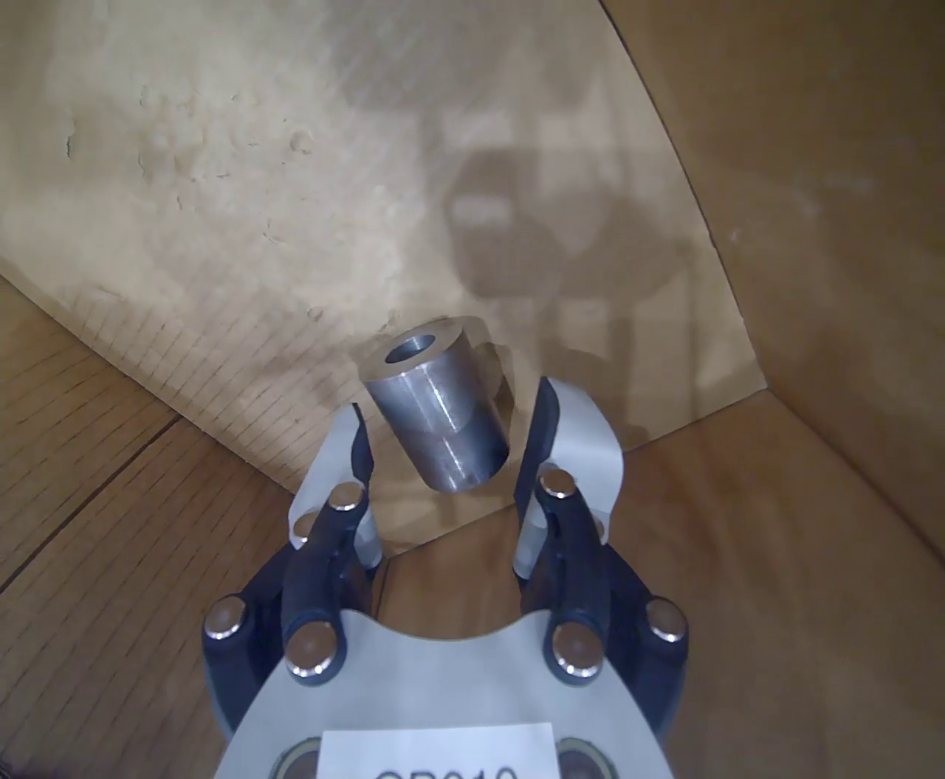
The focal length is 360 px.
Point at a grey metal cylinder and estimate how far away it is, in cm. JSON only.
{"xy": [433, 392], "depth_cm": 10.7}
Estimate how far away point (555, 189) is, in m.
0.107
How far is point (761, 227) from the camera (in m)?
0.084
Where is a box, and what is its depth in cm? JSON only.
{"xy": [222, 184], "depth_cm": 11.0}
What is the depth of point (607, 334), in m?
0.132
